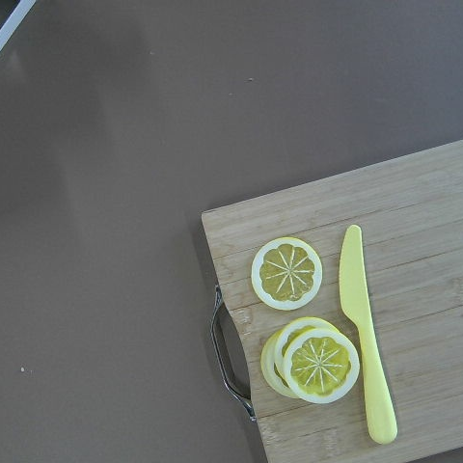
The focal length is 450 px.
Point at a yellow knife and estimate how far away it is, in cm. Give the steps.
Pixel: (351, 279)
Edges: (345, 236), (383, 443)
Size in pixels = sqrt((383 - 345)^2 + (443 - 236)^2) = 210 px
Actual size ≈ 16.5 cm
Distance = focal length * actual size / size in pixels = 450 * 16.5 / 210 = 35.4 cm
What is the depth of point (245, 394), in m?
0.377
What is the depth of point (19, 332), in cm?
38.5
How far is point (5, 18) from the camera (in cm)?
39.6
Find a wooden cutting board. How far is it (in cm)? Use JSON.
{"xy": [446, 214], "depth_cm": 36.8}
